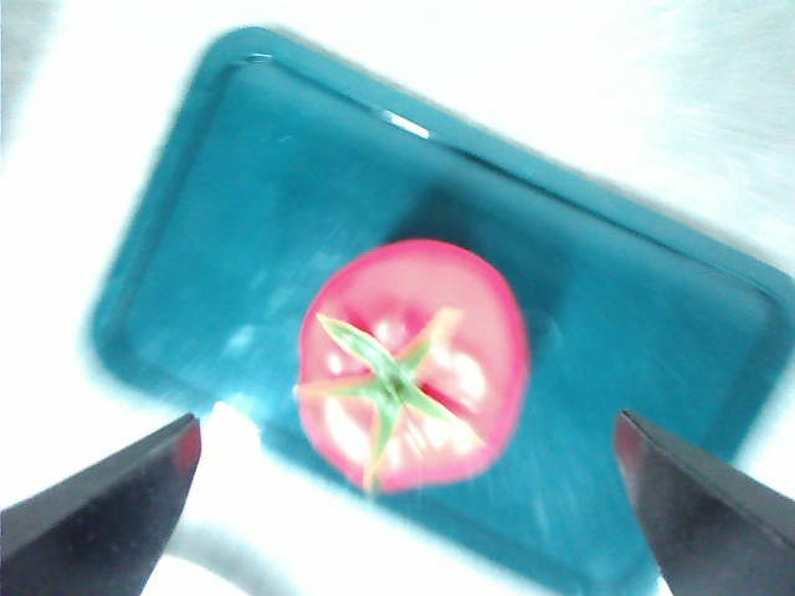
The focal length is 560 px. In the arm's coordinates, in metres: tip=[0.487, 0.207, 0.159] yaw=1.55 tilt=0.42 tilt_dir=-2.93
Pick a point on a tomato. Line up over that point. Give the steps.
Tomato: pixel (415, 350)
Going straight down, the gripper lands at: (425, 399)
Error right in the picture ≈ -0.003 m
Error up in the picture ≈ 0.015 m
Picture right, in the arm's axes = (cos(yaw), sin(yaw)) = (cos(1.55), sin(1.55)) = (0.021, 1.000)
Picture up, in the arm's axes = (-sin(yaw), cos(yaw)) = (-1.000, 0.021)
Move = error right * picture right + error up * picture up = -0.003 * (0.021, 1.000) + 0.015 * (-1.000, 0.021) = (-0.015, -0.003) m
Target = tip + move = (0.487, 0.207) + (-0.015, -0.003) = (0.472, 0.204) m
Distance to move = sqrt((-0.015)^2 + (-0.003)^2) = 0.015 m
Lined up before the move (within 0.02 m)? 0.015 < 0.02, so yes
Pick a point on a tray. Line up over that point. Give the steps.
Tray: pixel (299, 164)
Going straight down, the gripper lands at: (425, 399)
Error right in the picture ≈ -0.058 m
Error up in the picture ≈ 0.089 m
Picture right, in the arm's axes = (cos(yaw), sin(yaw)) = (cos(1.55), sin(1.55)) = (0.021, 1.000)
Picture up, in the arm's axes = (-sin(yaw), cos(yaw)) = (-1.000, 0.021)
Move = error right * picture right + error up * picture up = -0.058 * (0.021, 1.000) + 0.089 * (-1.000, 0.021) = (-0.090, -0.056) m
Target = tip + move = (0.487, 0.207) + (-0.090, -0.056) = (0.397, 0.151) m
Distance to move = sqrt((-0.090)^2 + (-0.056)^2) = 0.106 m
Lined up before the move (within 0.02 m)? 0.106 >= 0.02, so no
